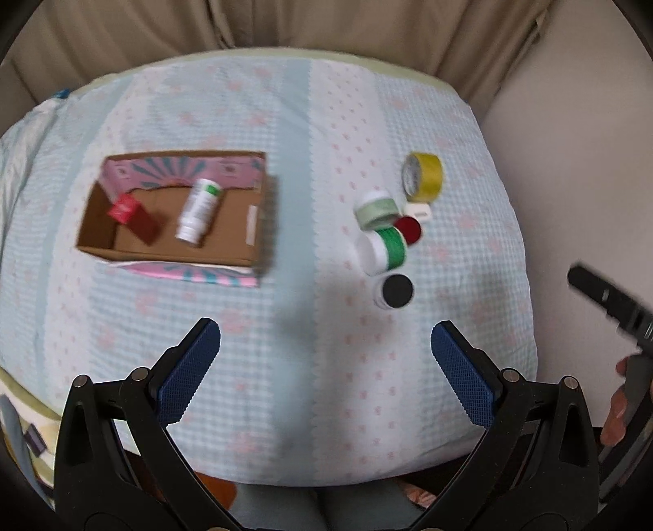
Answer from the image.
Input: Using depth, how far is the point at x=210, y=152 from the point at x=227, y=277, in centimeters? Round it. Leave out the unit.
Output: 20
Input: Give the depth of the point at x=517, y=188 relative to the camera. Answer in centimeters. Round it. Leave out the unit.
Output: 61
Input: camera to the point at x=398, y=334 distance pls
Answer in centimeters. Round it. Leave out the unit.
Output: 40
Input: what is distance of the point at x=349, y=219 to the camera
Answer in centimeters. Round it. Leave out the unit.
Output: 45
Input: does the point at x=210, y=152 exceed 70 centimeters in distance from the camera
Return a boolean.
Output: False
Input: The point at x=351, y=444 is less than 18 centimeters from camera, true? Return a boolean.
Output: False
